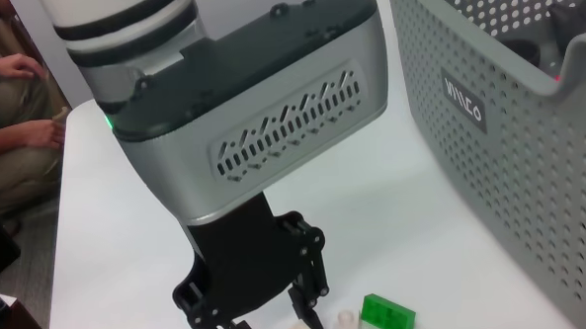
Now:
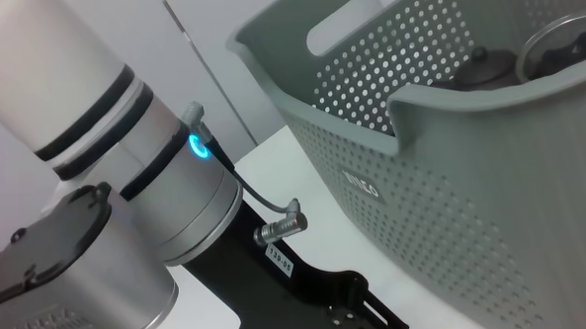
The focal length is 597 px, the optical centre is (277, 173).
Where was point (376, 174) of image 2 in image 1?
[494, 100]
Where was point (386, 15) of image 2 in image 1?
out of view
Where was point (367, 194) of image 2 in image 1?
[465, 113]
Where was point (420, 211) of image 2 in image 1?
[528, 155]
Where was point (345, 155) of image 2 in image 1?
[461, 67]
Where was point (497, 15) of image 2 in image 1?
out of view
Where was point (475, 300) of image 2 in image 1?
[541, 256]
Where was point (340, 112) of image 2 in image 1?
[446, 6]
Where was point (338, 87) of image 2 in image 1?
out of view
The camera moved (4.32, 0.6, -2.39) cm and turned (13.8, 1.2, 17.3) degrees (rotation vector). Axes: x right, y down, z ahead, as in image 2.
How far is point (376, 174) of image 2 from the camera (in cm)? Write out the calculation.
In image 1: (494, 100)
Lens distortion: small
Without the rotation = (494, 100) rotated by (-13.8, -1.2, -17.3) degrees = (468, 184)
Shift in x = 468 − 376 = 92 px
Pixels from centre = 468 − 277 = 191 px
Depth = (focal length × move right − pixels from centre × move ahead) / shift = (597 × 4.32 − 191 × (-2.39)) / 92 = (2579.04 − (-456.49)) / 92 = 3035.53 / 92 = 33.0 cm
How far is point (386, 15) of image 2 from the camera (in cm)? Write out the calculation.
In image 1: out of view, so can't triangulate
Depth by eye ≈ 55.4 cm
